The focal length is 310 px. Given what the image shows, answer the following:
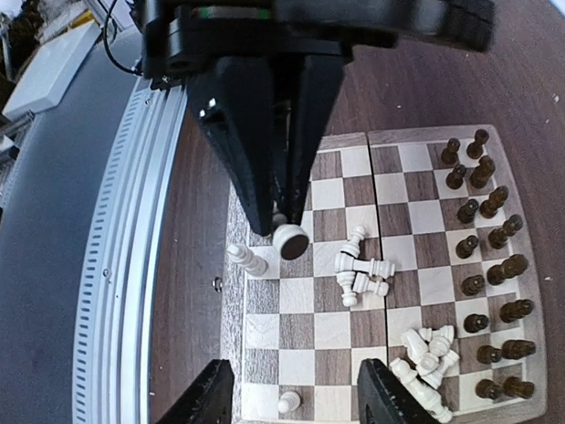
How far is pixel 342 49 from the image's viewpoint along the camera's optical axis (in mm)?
129

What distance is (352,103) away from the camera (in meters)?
0.349

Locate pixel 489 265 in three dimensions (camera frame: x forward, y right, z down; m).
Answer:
(0.220, 0.175, 0.046)

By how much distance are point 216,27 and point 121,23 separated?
2.464 ft

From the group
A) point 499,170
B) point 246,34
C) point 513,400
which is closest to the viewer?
point 246,34

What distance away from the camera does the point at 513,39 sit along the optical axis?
33.4 cm

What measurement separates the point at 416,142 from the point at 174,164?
28.9 centimetres

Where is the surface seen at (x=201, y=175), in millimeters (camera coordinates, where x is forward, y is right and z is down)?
(361, -97, -43)

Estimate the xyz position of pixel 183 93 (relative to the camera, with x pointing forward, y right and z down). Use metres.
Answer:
(0.436, -0.153, -0.181)

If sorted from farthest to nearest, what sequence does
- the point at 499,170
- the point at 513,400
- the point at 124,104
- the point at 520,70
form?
the point at 124,104, the point at 520,70, the point at 499,170, the point at 513,400

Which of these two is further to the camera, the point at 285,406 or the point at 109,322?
the point at 109,322

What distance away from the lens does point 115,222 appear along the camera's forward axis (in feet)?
1.205

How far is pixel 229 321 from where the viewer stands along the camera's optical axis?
0.855ft

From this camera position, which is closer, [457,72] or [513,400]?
[513,400]

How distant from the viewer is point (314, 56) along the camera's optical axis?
0.372 ft

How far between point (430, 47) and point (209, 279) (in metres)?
0.415

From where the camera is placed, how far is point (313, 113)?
12.4cm

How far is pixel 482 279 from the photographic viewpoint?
0.195 m

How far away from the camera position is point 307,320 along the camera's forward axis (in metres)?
0.244

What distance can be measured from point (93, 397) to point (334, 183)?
37.3cm

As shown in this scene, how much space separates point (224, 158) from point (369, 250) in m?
0.155

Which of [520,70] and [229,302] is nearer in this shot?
[229,302]

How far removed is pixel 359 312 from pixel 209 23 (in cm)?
22.2
